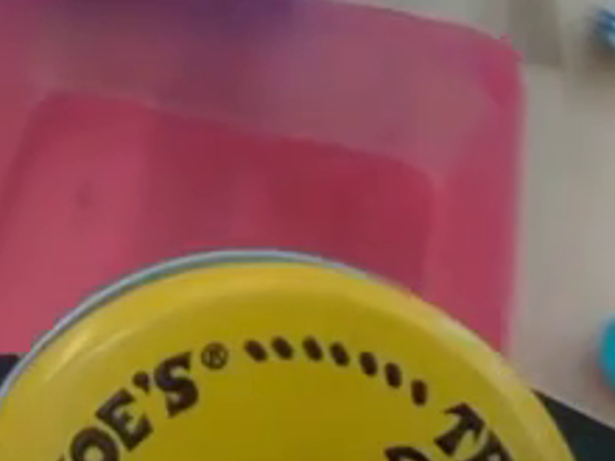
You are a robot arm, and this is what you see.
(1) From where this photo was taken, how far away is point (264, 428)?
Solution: 2.5 inches
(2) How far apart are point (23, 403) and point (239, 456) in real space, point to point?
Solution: 0.6 inches
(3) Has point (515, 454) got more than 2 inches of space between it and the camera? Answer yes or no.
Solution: Yes
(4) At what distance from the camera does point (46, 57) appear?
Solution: 14.0 inches
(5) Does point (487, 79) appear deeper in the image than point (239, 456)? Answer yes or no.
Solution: Yes
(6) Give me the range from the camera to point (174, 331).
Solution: 2.5 inches
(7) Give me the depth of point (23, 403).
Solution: 2.4 inches
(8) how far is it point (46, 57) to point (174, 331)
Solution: 12.5 inches
